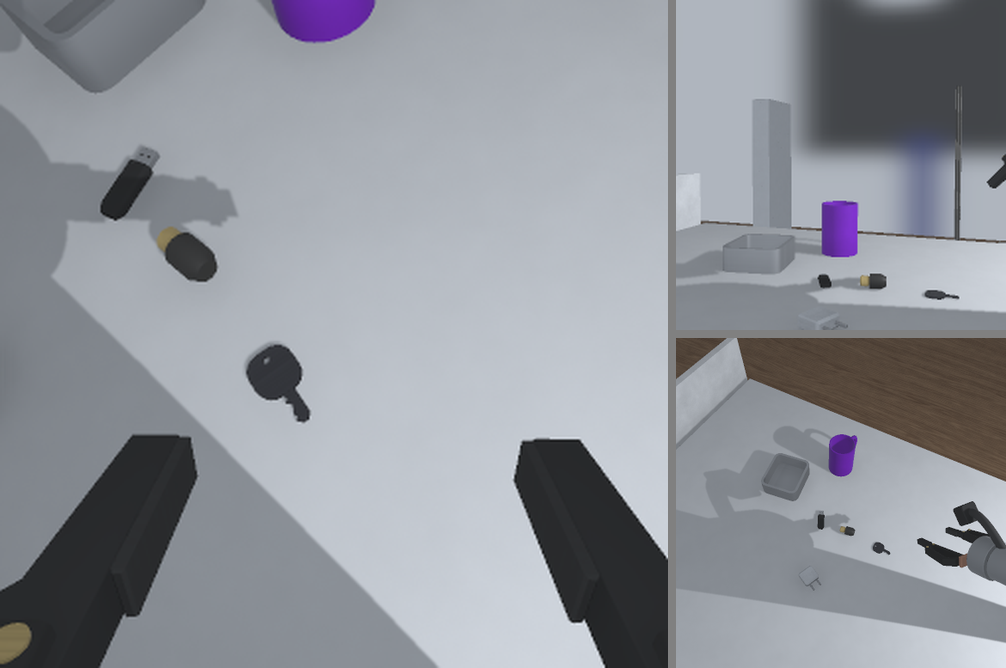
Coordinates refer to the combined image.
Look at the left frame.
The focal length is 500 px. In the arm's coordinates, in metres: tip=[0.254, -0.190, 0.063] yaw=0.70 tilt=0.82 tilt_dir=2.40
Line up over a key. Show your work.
Key: at (278, 379)
Going straight down, the gripper lands at: (401, 499)
Error right in the image ~ -0.063 m
Error up in the image ~ 0.061 m
Image right, in the arm's axes = (cos(yaw), sin(yaw)) = (cos(0.70), sin(0.70)) = (0.765, 0.644)
Image up, in the arm's axes = (-sin(yaw), cos(yaw)) = (-0.644, 0.765)
Move = error right * image right + error up * image up = -0.063 * (0.765, 0.644) + 0.061 * (-0.644, 0.765) = (-0.087, 0.006) m
New position = tip + move = (0.254, -0.190) + (-0.087, 0.006) = (0.167, -0.184) m
Length of the move = sqrt((-0.087)**2 + 0.006**2) = 0.087 m
Lined up already (within 0.02 m)? 0.087 >= 0.02, so no
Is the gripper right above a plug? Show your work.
Plug: at (188, 255)
Going straight down, the gripper lands at: (401, 499)
Error right in the image ~ -0.113 m
Error up in the image ~ 0.129 m
Image right, in the arm's axes = (cos(yaw), sin(yaw)) = (cos(0.70), sin(0.70)) = (0.765, 0.644)
Image up, in the arm's axes = (-sin(yaw), cos(yaw)) = (-0.644, 0.765)
Move = error right * image right + error up * image up = -0.113 * (0.765, 0.644) + 0.129 * (-0.644, 0.765) = (-0.170, 0.026) m
New position = tip + move = (0.254, -0.190) + (-0.170, 0.026) = (0.084, -0.164) m
Length of the move = sqrt((-0.170)**2 + 0.026**2) = 0.172 m
Lined up (within 0.02 m)? 0.172 >= 0.02, so no
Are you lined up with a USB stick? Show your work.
USB stick: at (129, 184)
Going straight down, the gripper lands at: (401, 499)
Error right in the image ~ -0.166 m
Error up in the image ~ 0.191 m
Image right, in the arm's axes = (cos(yaw), sin(yaw)) = (cos(0.70), sin(0.70)) = (0.765, 0.644)
Image up, in the arm's axes = (-sin(yaw), cos(yaw)) = (-0.644, 0.765)
Move = error right * image right + error up * image up = -0.166 * (0.765, 0.644) + 0.191 * (-0.644, 0.765) = (-0.250, 0.039) m
New position = tip + move = (0.254, -0.190) + (-0.250, 0.039) = (0.004, -0.151) m
Length of the move = sqrt((-0.250)**2 + 0.039**2) = 0.253 m
Lined up (within 0.02 m)? 0.253 >= 0.02, so no
